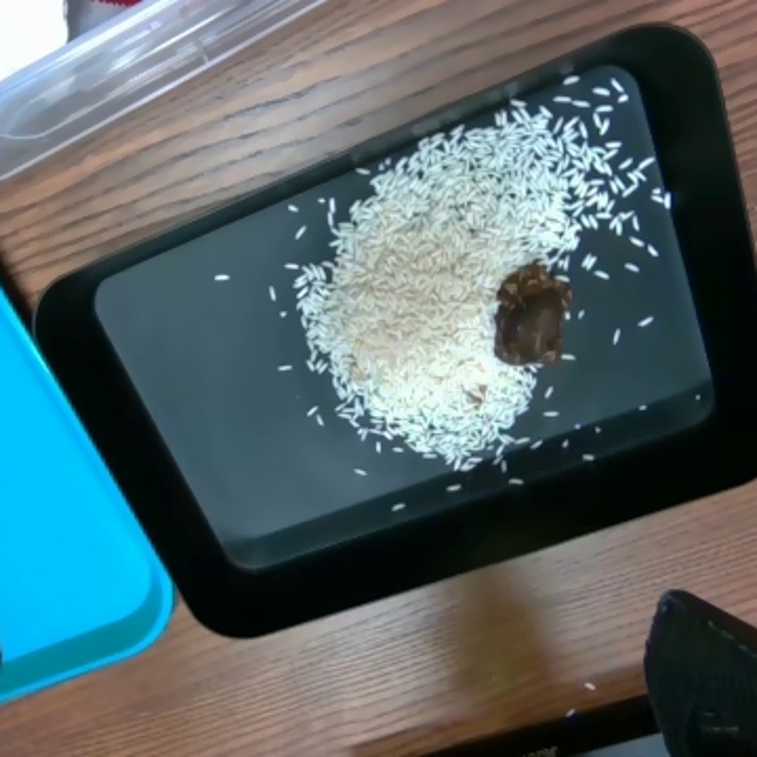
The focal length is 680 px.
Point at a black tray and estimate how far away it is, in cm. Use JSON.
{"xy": [284, 537], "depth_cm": 34.9}
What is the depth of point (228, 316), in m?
0.309
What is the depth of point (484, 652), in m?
0.369
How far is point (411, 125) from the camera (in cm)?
27.9
